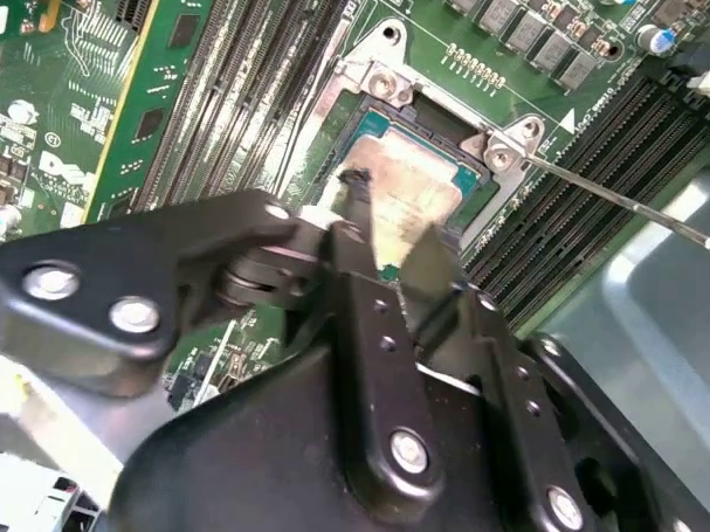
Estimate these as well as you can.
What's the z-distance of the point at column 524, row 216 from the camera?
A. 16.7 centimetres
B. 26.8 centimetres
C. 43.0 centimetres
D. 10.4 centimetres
A
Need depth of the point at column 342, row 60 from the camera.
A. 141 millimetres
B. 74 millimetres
A
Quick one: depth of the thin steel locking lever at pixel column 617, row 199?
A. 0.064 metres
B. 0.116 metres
B
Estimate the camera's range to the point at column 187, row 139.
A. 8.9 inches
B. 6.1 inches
B
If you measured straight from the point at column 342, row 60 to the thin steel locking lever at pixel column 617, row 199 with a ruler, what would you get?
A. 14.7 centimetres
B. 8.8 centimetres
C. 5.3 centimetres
B
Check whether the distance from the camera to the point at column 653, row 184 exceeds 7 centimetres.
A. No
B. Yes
B
